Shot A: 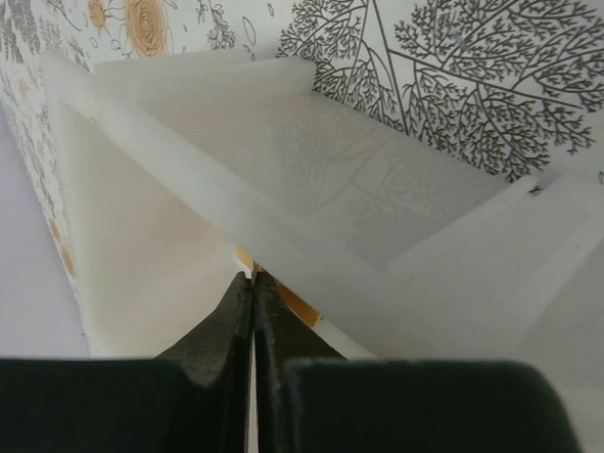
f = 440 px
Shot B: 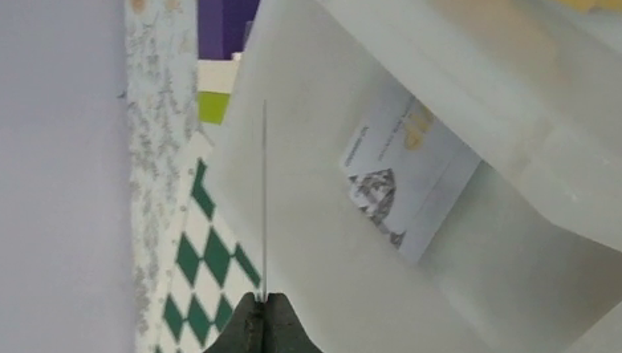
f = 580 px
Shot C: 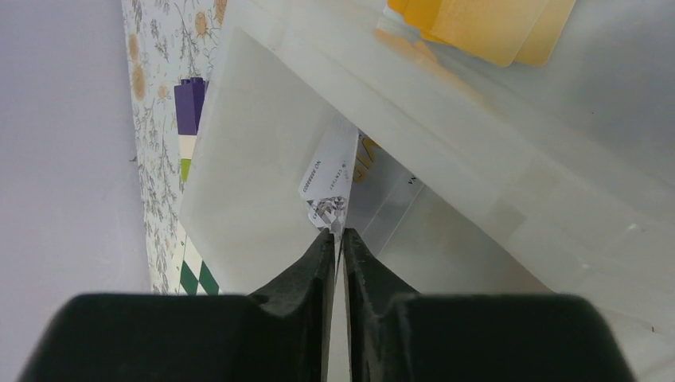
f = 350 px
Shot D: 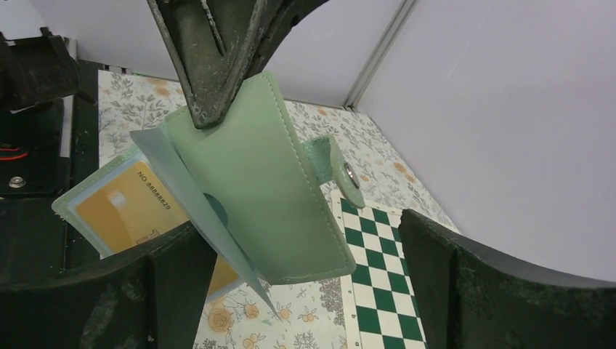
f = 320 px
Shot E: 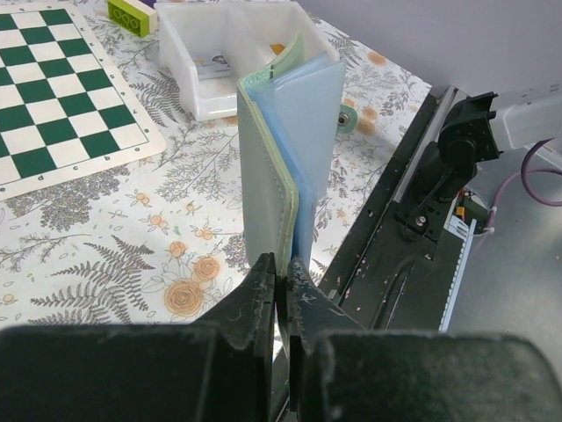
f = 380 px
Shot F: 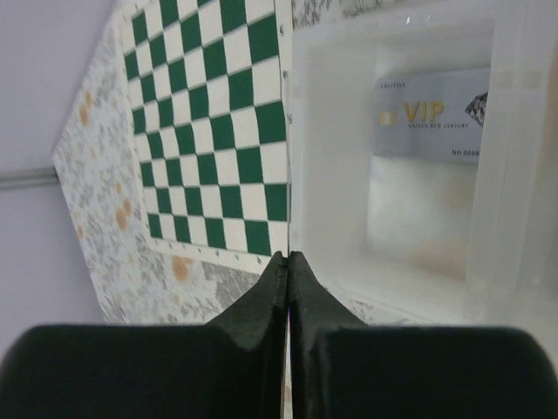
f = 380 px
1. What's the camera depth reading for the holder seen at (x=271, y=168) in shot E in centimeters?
12.4
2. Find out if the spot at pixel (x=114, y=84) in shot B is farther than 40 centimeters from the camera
yes
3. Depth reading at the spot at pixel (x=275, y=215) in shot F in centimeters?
36.5
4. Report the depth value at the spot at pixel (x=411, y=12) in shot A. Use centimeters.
12.5
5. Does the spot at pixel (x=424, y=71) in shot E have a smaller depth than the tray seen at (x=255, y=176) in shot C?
no
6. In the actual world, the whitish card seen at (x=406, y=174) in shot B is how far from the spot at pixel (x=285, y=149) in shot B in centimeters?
5.7
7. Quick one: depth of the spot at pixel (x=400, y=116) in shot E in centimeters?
67.2
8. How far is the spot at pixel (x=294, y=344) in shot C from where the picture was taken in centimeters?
5.4
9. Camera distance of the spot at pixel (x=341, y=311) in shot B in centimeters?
22.9
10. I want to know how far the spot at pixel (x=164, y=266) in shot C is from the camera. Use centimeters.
42.9
